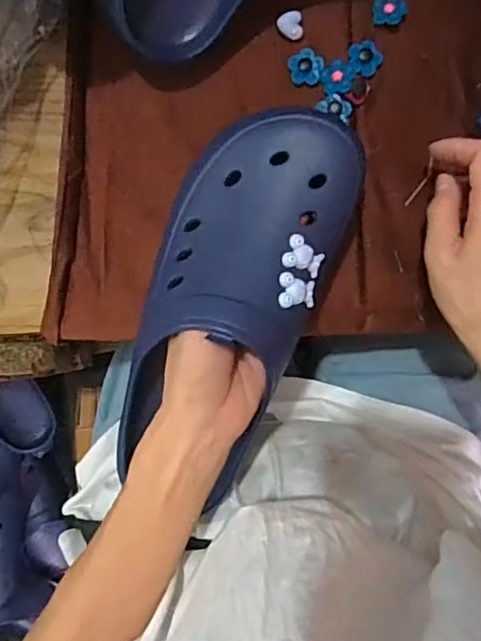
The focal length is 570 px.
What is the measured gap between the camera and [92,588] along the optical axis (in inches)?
13.29

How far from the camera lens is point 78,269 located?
41.6 cm

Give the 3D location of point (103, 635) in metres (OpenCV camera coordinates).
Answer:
(-0.078, 0.179, 0.332)

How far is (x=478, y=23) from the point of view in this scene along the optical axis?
423mm

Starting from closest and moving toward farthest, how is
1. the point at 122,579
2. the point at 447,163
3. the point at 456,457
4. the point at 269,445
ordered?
the point at 122,579, the point at 447,163, the point at 269,445, the point at 456,457

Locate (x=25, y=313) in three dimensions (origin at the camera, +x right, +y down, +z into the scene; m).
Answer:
(-0.156, -0.005, 0.418)

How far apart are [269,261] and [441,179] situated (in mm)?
141

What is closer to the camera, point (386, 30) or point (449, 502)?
point (386, 30)

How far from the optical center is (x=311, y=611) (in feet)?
0.843

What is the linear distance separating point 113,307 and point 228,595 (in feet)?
0.714

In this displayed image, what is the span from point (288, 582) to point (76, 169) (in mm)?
306

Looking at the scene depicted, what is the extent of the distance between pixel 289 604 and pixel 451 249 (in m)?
0.229

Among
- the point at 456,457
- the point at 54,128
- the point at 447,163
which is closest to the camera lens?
the point at 447,163

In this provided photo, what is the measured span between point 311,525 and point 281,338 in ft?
0.352

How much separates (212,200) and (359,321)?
0.150 m

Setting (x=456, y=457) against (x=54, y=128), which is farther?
(x=456, y=457)

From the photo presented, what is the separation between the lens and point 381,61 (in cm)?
41.1

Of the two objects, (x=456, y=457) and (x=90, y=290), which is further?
(x=456, y=457)

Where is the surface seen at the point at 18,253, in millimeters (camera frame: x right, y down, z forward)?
(-161, -49, 417)

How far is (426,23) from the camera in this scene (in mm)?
420

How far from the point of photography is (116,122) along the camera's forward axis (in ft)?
1.369

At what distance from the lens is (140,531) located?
33.9cm

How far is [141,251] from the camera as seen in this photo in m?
0.422
